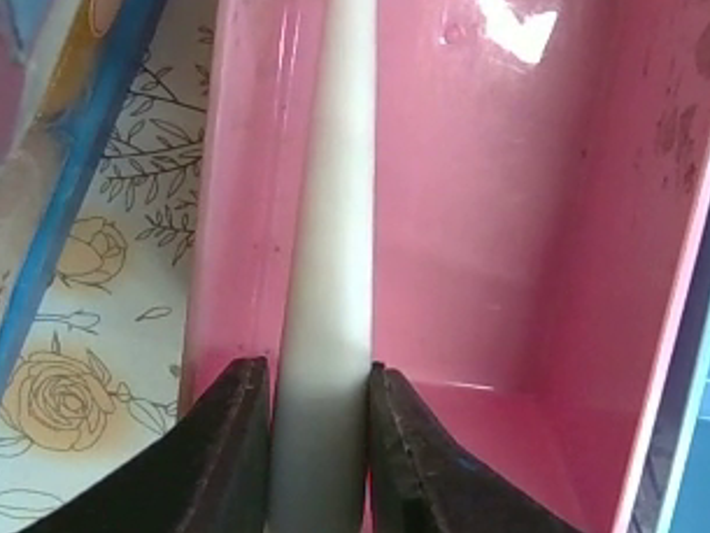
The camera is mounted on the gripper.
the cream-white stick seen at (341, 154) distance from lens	14.4cm
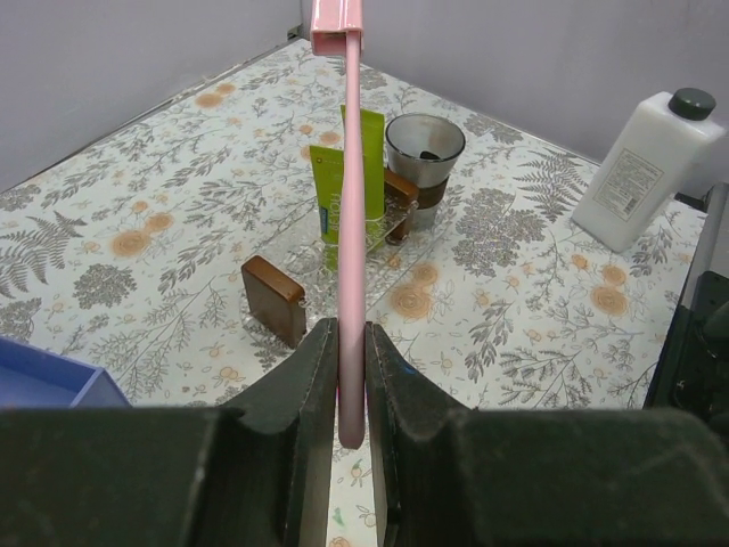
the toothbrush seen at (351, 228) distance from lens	15.2cm
